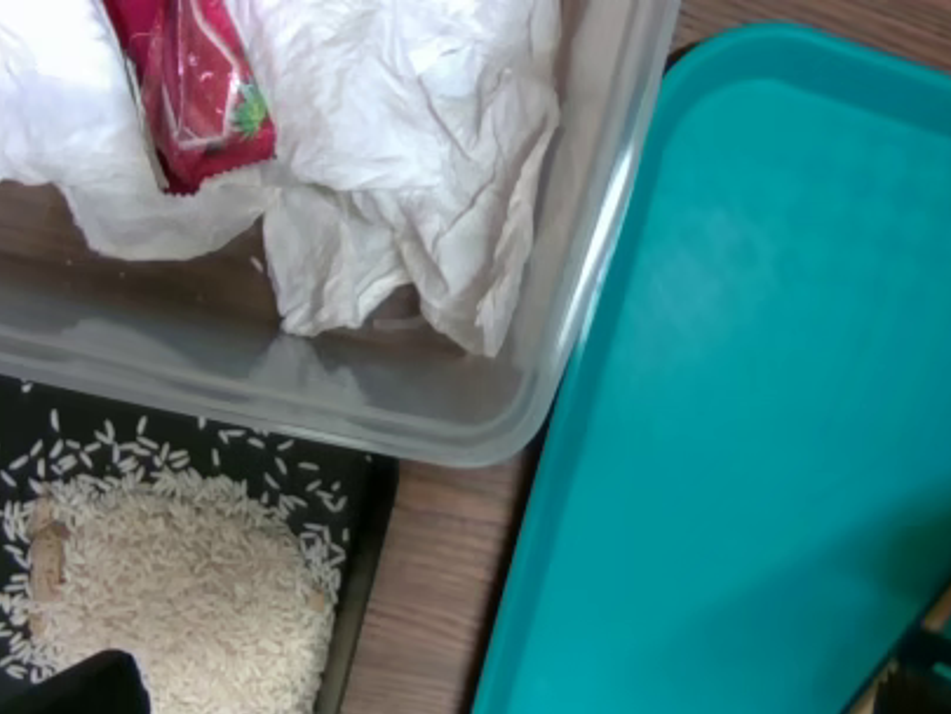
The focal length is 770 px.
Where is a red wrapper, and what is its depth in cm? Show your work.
Location: (184, 85)
Edges: (143, 99), (248, 65)
Apparent size = sqrt((248 - 143)^2 + (99 - 65)^2) = 110 px
Physical size ≈ 3.1 cm
Depth = focal length * physical size / apparent size = 770 * 3.1 / 110 = 21.7 cm
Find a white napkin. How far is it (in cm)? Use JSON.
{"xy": [395, 163], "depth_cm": 22.7}
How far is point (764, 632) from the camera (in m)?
0.308
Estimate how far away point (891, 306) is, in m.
0.286
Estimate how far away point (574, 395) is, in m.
0.276
